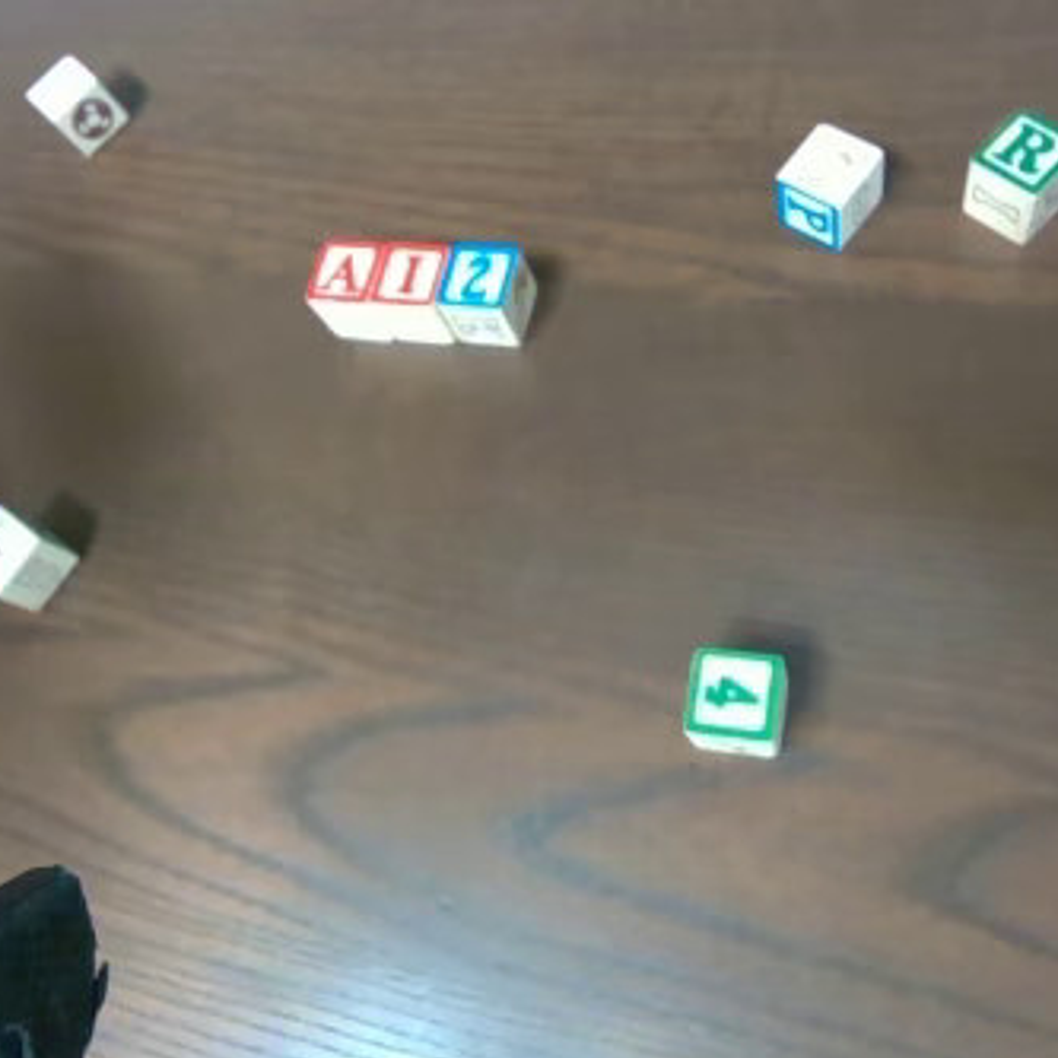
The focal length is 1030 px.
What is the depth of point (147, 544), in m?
0.45
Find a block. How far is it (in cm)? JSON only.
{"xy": [1021, 163], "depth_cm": 37.5}
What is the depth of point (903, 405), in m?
0.39
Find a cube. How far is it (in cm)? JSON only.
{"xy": [738, 678], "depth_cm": 33.9}
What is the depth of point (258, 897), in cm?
38.7
